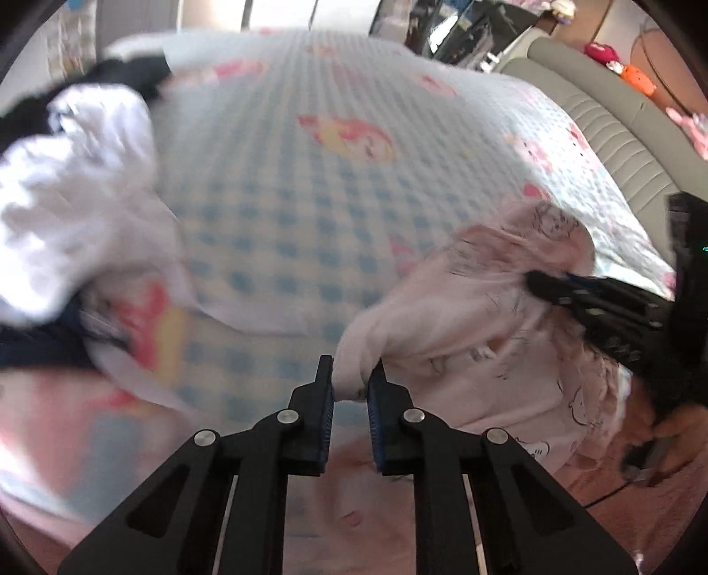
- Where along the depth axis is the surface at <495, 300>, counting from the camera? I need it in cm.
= 14
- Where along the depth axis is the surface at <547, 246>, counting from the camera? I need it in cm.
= 17
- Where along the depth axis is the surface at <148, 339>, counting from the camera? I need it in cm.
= 12
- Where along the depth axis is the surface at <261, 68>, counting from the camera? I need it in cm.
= 40
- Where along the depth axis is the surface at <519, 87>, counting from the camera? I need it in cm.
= 63
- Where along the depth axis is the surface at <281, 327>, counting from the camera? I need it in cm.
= 15
